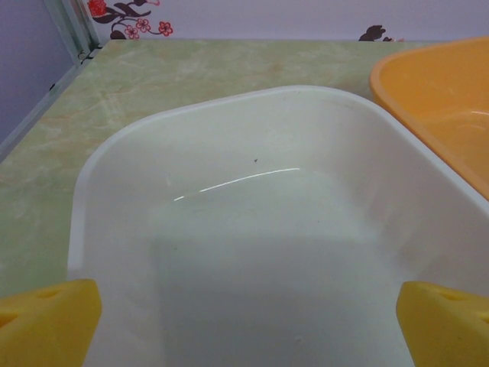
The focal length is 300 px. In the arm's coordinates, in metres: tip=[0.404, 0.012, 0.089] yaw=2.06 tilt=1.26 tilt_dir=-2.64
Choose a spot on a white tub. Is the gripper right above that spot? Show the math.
White tub: pixel (252, 228)
Spot straight below the gripper: (251, 342)
Gap right in the picture ≈ 0.000 m
Gap up in the picture ≈ 0.066 m
Picture right, in the arm's axes = (cos(yaw), sin(yaw)) = (cos(2.06), sin(2.06)) = (-0.470, 0.883)
Picture up, in the arm's axes = (-sin(yaw), cos(yaw)) = (-0.883, -0.470)
Move = gap right × picture right + gap up × picture up = 0.000 × (-0.470, 0.883) + 0.066 × (-0.883, -0.470) = (-0.058, -0.031) m
Goal = tip + move = (0.404, 0.012) + (-0.058, -0.031) = (0.346, -0.019) m
Length of the move = √((-0.058)² + (-0.031)²) = 0.066 m
Lined up (within 0.02 m)? 0.066 ≥ 0.02, so no
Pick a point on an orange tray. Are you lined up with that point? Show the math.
Orange tray: pixel (433, 87)
Spot straight below the gripper: (251, 342)
Gap right in the picture ≈ 0.141 m
Gap up in the picture ≈ 0.172 m
Picture right, in the arm's axes = (cos(yaw), sin(yaw)) = (cos(2.06), sin(2.06)) = (-0.470, 0.883)
Picture up, in the arm's axes = (-sin(yaw), cos(yaw)) = (-0.883, -0.470)
Move = gap right × picture right + gap up × picture up = 0.141 × (-0.470, 0.883) + 0.172 × (-0.883, -0.470) = (-0.218, 0.044) m
Goal = tip + move = (0.404, 0.012) + (-0.218, 0.044) = (0.186, 0.056) m
Length of the move = √((-0.218)² + 0.044²) = 0.222 m
Lined up (within 0.02 m)? 0.222 ≥ 0.02, so no
